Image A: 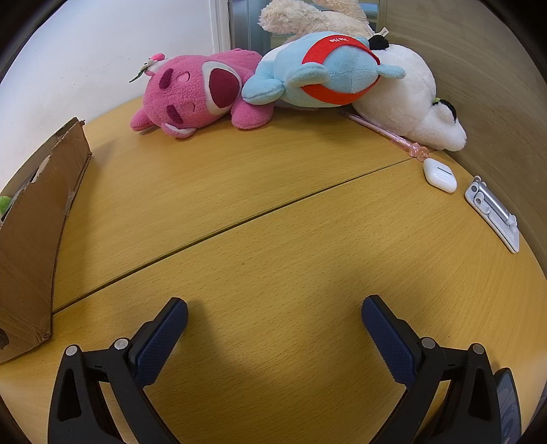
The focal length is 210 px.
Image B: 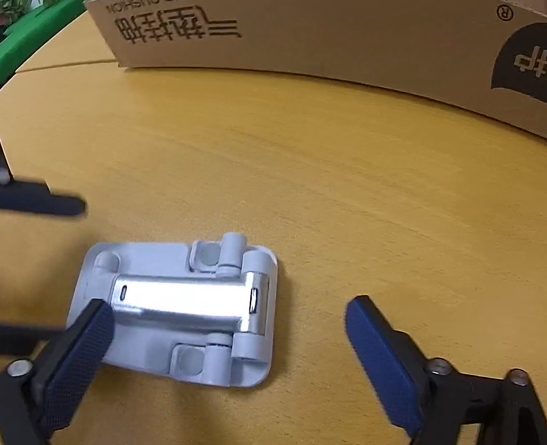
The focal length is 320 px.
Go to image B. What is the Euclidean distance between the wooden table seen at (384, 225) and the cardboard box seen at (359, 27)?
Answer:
Approx. 11.4 cm
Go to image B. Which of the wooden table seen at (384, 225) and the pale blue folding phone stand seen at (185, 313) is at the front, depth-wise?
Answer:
The pale blue folding phone stand
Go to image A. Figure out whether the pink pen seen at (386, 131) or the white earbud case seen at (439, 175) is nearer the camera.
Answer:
The white earbud case
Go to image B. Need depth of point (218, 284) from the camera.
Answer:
Approx. 12.3 cm
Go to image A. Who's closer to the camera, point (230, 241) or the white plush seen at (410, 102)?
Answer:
Point (230, 241)
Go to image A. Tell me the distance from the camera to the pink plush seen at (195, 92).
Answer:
Approx. 18.3 cm
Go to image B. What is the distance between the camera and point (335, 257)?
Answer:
Approx. 14.7 cm
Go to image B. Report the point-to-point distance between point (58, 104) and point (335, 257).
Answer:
Approx. 34.5 cm
